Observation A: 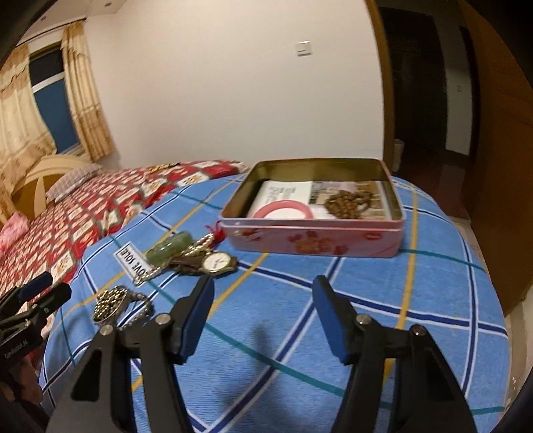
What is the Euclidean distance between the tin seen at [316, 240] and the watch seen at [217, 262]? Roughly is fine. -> ~4 inches
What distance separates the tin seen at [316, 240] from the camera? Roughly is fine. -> ~8 inches
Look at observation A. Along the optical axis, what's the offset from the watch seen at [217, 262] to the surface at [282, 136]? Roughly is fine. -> ~42 inches
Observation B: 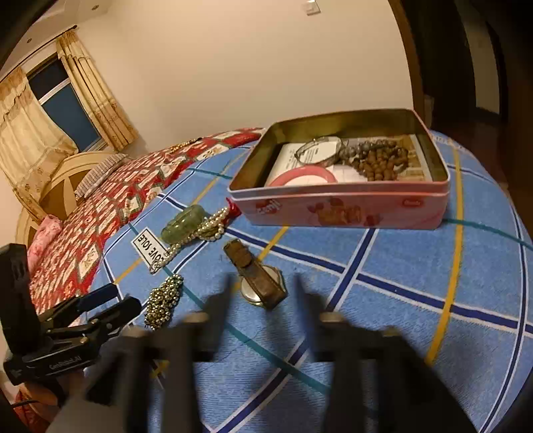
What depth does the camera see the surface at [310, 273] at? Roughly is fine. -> ~6 inches
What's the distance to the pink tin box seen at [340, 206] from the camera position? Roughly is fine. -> ~6 inches
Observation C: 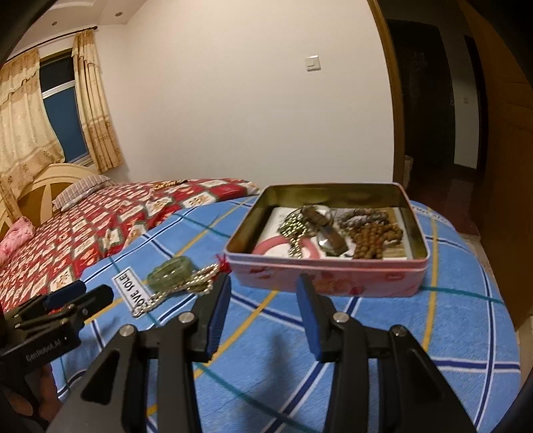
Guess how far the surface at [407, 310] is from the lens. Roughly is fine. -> ~5 inches
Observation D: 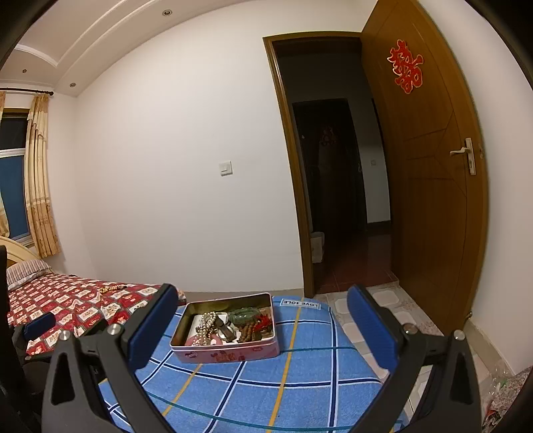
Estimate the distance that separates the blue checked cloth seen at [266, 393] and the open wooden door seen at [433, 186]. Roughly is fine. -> ~47 inches
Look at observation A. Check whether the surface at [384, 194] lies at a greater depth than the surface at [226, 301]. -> Yes
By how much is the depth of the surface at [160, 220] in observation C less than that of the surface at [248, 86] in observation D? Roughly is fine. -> 31 inches
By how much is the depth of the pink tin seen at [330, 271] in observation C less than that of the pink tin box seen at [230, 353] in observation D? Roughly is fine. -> 5 inches
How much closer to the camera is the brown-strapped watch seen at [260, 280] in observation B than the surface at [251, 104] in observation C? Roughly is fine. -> 42 inches
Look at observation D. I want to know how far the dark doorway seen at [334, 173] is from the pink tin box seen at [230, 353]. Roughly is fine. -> ~112 inches
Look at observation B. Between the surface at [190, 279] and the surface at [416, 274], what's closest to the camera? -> The surface at [416, 274]
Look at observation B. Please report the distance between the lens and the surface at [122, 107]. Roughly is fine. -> ~62 inches
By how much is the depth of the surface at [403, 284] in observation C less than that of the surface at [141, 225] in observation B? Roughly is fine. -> 6 inches
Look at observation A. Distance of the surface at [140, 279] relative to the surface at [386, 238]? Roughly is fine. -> ~11 inches
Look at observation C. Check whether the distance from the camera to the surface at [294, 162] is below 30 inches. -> No
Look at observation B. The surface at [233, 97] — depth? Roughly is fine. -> ~53 inches
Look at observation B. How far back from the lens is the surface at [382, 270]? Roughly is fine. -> ~5 inches
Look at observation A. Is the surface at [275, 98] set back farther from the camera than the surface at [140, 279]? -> Yes
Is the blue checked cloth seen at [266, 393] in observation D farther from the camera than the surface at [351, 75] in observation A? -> No
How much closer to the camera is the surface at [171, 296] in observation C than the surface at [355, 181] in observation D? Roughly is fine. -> 98 inches
